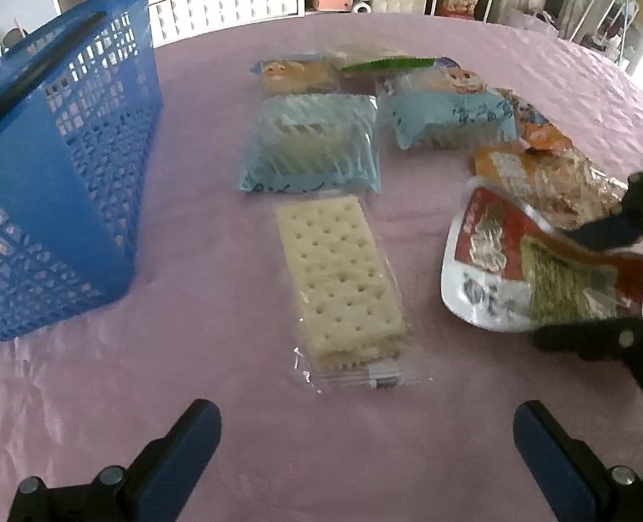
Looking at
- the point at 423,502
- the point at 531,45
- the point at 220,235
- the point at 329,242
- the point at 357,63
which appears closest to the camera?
the point at 423,502

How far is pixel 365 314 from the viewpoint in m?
0.135

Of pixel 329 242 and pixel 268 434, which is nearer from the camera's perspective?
pixel 268 434

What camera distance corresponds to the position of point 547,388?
12.3 cm

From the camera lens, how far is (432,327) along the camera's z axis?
0.470ft

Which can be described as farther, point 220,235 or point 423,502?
point 220,235

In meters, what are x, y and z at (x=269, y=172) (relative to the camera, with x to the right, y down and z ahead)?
(-0.029, -0.048, 0.184)

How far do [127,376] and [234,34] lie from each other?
40.0cm

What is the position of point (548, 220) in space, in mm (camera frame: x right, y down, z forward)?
(132, -28, 172)

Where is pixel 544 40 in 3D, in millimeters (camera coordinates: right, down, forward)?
(335, -373, 386)

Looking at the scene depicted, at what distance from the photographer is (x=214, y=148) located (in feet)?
0.715

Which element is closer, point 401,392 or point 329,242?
point 401,392

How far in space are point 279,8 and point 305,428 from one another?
156.8cm

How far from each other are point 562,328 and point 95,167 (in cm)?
21.4

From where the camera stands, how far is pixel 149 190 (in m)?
0.200

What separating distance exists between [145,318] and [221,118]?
16.0 centimetres

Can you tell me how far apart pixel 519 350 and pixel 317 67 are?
23.8 cm

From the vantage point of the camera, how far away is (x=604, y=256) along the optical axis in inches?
5.02

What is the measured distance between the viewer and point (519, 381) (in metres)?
0.126

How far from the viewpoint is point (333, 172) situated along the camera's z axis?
178 mm

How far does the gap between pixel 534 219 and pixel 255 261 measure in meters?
0.137

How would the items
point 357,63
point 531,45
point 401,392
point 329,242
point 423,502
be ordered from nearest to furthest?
point 423,502 < point 401,392 < point 329,242 < point 357,63 < point 531,45

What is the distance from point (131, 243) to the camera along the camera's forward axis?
0.542 ft
